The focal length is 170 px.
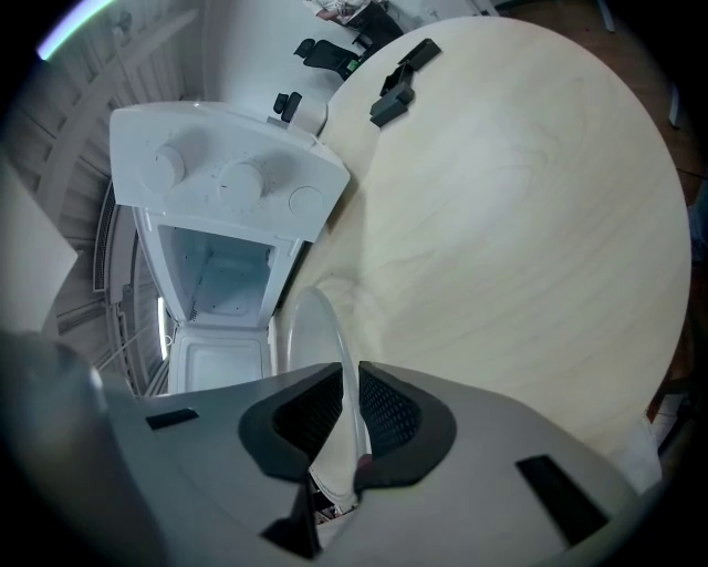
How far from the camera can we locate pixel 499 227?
0.065 metres

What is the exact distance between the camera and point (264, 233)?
0.210 meters

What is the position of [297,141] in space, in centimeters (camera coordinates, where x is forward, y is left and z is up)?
(12.7, 5.2, 13.3)

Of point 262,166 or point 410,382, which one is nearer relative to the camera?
point 410,382

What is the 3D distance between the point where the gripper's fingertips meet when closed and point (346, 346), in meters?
0.047

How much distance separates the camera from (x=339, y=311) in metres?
0.173

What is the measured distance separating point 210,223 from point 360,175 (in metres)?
0.196

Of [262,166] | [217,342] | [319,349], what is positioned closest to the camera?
[262,166]

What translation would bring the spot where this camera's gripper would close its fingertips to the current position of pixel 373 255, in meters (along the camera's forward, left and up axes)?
(0.035, -0.025, 0.075)

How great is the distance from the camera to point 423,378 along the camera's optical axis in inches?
3.16

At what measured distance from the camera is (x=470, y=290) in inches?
2.98

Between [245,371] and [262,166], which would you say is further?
[245,371]

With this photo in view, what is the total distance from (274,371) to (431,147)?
0.498 metres

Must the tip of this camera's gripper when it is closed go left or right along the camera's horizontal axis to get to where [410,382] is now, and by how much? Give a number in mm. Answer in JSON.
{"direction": "right", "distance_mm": 38}

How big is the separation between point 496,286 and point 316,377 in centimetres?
10.5

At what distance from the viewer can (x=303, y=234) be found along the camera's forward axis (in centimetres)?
19.3

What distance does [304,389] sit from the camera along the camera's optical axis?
0.238 feet

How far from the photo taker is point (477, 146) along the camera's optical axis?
7.2 cm

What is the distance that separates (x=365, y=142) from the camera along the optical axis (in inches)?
6.87

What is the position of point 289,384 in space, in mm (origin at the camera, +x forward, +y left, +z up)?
(75, 32, -53)

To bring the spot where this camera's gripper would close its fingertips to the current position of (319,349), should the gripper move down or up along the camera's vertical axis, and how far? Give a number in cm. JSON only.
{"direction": "down", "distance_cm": 2.6}

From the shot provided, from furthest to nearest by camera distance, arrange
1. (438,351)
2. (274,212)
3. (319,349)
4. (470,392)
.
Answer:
(319,349) > (274,212) > (438,351) > (470,392)

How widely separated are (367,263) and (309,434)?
0.129 meters

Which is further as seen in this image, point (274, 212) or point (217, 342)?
point (217, 342)

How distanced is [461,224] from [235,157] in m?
0.178

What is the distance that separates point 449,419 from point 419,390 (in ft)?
0.073

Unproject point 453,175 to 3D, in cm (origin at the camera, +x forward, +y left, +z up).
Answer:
(8.7, -6.4, 6.7)
